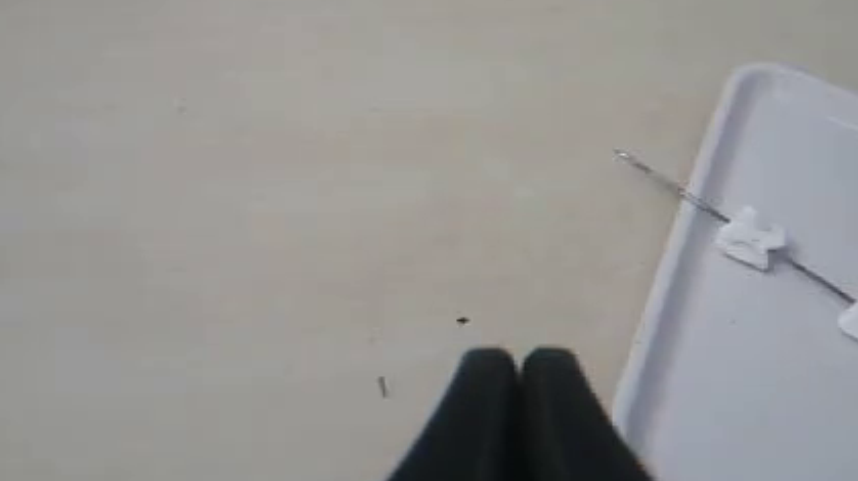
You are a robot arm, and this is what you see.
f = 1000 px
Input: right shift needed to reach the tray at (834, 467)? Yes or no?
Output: Yes.
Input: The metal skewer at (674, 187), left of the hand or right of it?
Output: Right.
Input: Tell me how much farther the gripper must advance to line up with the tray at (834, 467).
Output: 21.1 cm.
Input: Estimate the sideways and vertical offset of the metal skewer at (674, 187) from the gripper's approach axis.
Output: 7.4 cm to the right, then 10.6 cm down.
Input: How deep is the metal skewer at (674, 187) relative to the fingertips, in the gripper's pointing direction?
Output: 32.6 cm.
